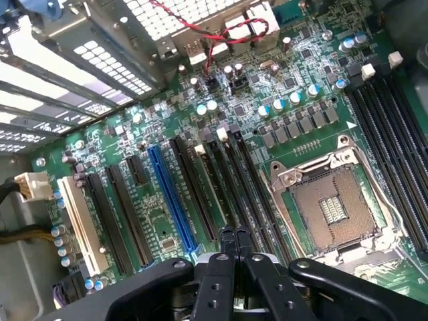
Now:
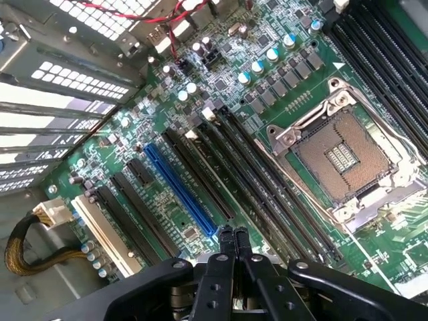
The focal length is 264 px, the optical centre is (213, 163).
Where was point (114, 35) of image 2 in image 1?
[157, 35]
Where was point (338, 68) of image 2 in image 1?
[349, 127]
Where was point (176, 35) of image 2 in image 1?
[213, 53]
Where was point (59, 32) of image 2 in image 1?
[111, 18]
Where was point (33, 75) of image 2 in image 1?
[75, 50]
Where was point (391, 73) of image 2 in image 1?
[395, 146]
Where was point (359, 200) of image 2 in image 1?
[339, 254]
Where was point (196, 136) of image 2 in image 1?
[204, 151]
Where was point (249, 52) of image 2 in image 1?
[274, 89]
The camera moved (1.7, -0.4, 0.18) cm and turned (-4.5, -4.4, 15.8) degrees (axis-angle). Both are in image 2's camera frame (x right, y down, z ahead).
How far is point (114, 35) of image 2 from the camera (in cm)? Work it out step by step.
Match in image 1: (157, 35)
Lens distortion: small
With the camera's turn undone = (157, 35) rotated by (4.5, 4.4, -15.8) degrees = (140, 29)
Parallax in x = 140 - 114 = 26 px
Pixels from centre = 140 - 213 = -73 px
Depth = (focal length × move right - pixels from centre × move ahead) / parallax = (264 × 1.7 - (-73) × 0.18) / 26 = (448.8 - (-13.14)) / 26 = 461.94 / 26 = 17.8 cm
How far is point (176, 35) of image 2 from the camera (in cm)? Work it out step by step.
Match in image 1: (213, 53)
Lens distortion: small
With the camera's turn undone = (213, 53) rotated by (4.5, 4.4, -15.8) degrees = (199, 30)
Parallax in x = 199 - 176 = 23 px
Pixels from centre = 199 - 213 = -14 px
Depth = (focal length × move right - pixels from centre × move ahead) / parallax = (264 × 1.7 - (-14) × 0.18) / 23 = (448.8 - (-2.52)) / 23 = 451.32 / 23 = 19.6 cm
